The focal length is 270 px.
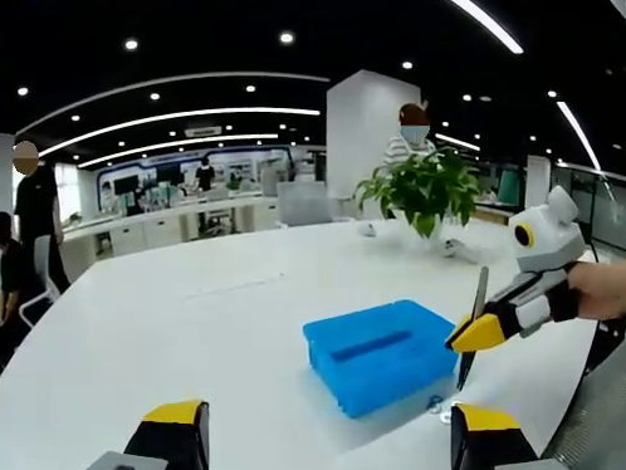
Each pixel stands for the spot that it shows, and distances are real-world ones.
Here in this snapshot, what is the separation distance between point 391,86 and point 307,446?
361.3 cm

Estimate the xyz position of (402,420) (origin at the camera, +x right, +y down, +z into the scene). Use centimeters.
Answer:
(8.7, 18.0, 20.3)

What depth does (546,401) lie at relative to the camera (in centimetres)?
17.3

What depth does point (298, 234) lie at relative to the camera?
1063mm

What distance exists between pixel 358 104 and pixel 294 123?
7.315 feet

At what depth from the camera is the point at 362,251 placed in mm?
796

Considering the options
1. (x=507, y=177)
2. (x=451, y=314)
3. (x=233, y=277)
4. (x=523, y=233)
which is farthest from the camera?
(x=507, y=177)

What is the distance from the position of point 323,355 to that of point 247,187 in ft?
16.395

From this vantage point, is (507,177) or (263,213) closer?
(507,177)

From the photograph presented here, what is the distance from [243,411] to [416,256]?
649mm

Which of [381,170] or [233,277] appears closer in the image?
[233,277]

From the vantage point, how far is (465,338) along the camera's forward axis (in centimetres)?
18.9

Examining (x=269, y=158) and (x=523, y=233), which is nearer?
(x=523, y=233)

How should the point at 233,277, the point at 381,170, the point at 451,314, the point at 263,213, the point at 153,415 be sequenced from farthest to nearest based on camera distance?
the point at 263,213 > the point at 381,170 > the point at 233,277 > the point at 451,314 > the point at 153,415

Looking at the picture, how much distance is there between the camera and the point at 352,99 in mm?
3070

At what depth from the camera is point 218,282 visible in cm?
58.9

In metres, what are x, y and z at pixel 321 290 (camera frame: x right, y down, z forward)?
(0.016, 0.113, 0.529)

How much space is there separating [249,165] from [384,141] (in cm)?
280.8

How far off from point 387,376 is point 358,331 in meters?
0.115

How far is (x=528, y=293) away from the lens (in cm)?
17.7

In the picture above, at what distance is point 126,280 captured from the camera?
0.619 metres

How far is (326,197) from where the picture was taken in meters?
2.306

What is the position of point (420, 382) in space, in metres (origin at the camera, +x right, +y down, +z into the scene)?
(0.116, 0.158, 0.239)
